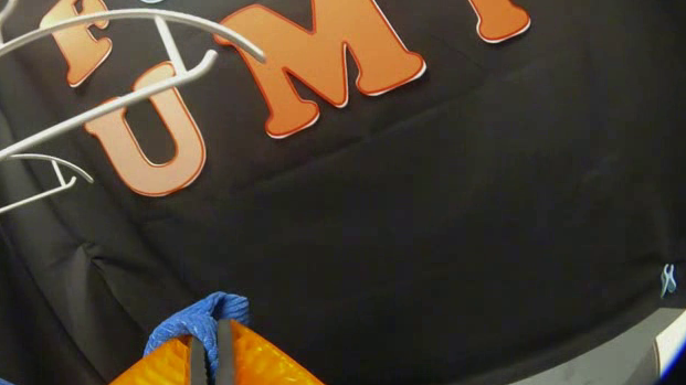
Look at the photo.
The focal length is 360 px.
Where along the depth axis is pixel (x=23, y=177), counting from the camera? Roughly is fine. Answer: 60 cm or so.
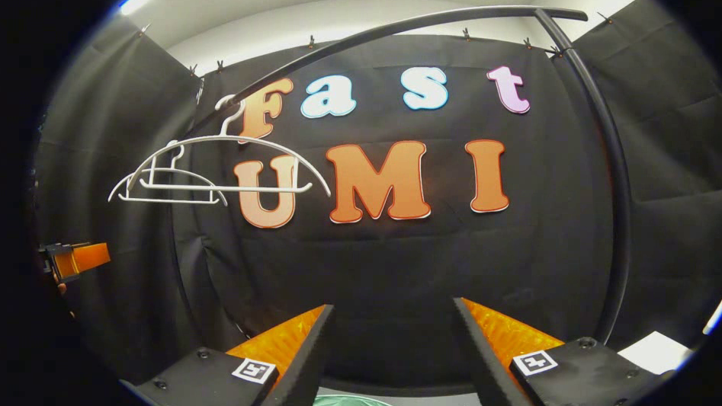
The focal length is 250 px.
Where along the depth axis is pixel (x=469, y=93), counting from the camera? Roughly is fine. Answer: 89 cm or so.
